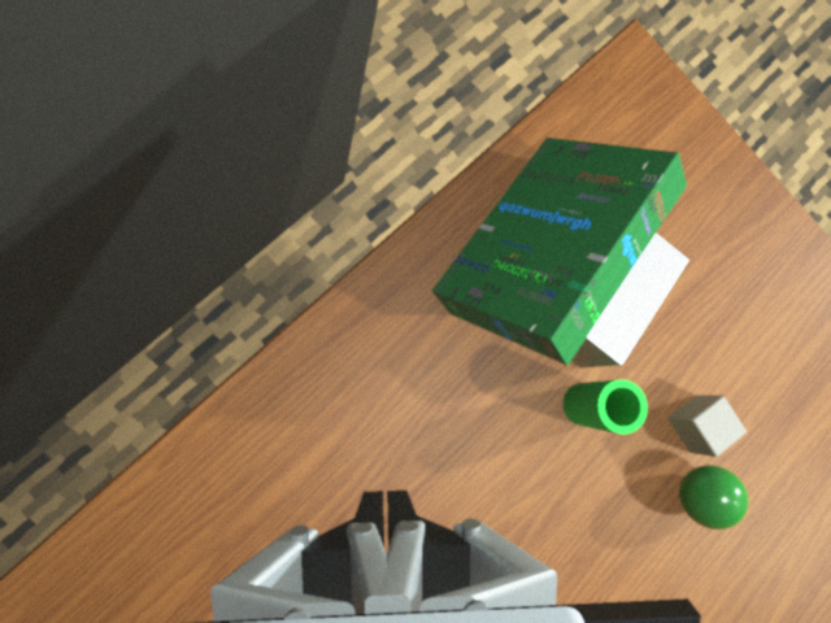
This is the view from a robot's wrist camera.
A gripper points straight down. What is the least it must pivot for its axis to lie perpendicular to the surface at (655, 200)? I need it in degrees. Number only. 39
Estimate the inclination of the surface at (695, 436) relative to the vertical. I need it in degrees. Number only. 1
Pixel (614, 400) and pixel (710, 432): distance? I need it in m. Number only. 0.066
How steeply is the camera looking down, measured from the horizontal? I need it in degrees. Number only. 77
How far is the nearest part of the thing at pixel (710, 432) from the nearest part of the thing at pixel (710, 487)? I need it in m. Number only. 0.006
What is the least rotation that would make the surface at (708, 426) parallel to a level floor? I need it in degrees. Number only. 1
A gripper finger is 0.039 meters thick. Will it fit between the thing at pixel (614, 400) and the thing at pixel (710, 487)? Yes.
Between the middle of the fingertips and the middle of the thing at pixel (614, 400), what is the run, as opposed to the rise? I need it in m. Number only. 0.161
